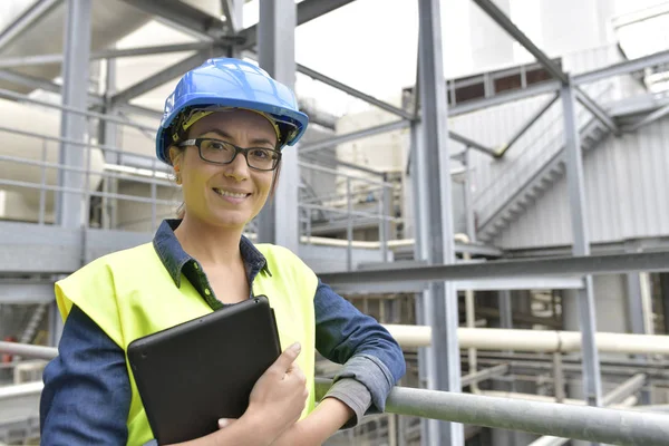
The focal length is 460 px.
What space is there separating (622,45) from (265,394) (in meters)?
10.2

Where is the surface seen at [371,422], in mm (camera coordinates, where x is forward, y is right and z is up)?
(7707, 627, -3342)

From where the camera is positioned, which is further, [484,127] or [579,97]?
[484,127]

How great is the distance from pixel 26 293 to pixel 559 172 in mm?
9898

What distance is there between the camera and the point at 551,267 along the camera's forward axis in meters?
2.06

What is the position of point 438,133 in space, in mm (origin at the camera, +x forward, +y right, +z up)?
(3145, 714, 615)

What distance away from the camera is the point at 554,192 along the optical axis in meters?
10.2

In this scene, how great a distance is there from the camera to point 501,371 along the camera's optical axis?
8.62 metres

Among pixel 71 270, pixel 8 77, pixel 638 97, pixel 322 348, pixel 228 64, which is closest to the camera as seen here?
pixel 228 64

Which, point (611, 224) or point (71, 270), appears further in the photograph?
point (611, 224)

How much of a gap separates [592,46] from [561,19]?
3333 mm

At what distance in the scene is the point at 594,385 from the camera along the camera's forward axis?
4773mm

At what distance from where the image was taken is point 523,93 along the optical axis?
584cm

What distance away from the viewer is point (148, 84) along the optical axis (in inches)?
241

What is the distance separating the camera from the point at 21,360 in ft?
26.0

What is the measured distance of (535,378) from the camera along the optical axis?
27.3 feet

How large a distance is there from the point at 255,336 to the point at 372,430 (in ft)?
25.1

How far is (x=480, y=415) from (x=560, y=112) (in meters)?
10.8

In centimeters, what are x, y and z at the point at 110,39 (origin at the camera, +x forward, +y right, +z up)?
(552, -269, 221)

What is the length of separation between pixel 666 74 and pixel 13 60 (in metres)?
10.9

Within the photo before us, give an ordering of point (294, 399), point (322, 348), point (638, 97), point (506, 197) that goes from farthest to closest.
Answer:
point (506, 197) > point (638, 97) > point (322, 348) > point (294, 399)

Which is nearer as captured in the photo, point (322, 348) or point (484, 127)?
point (322, 348)

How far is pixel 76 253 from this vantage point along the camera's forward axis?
3660mm
